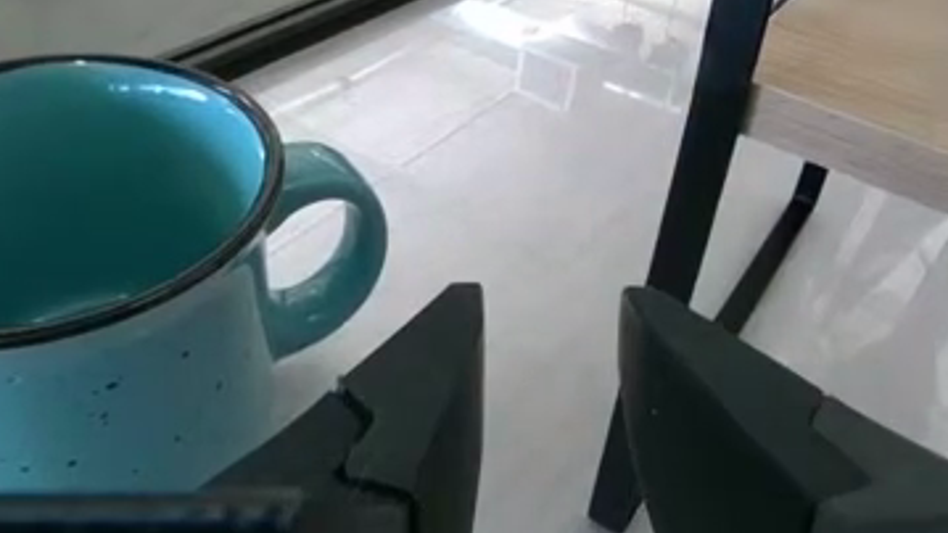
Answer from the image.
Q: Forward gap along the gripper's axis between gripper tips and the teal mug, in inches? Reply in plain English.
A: Still 5.1 in.
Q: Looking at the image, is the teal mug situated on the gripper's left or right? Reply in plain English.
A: Left.
